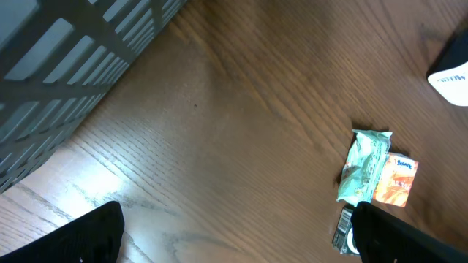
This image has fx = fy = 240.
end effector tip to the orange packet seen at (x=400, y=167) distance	353 mm.
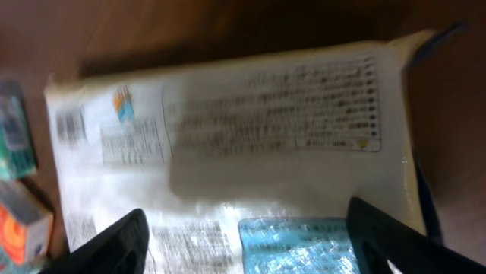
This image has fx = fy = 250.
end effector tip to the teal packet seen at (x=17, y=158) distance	236 mm.
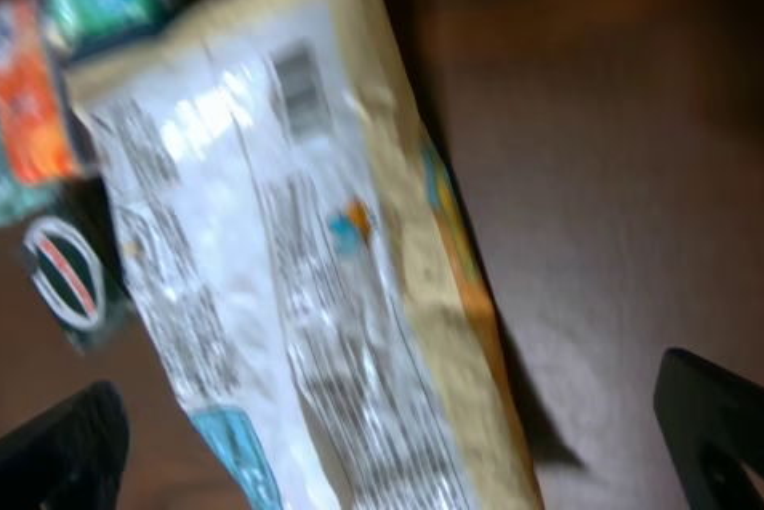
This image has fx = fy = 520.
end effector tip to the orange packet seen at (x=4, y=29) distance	221 mm.
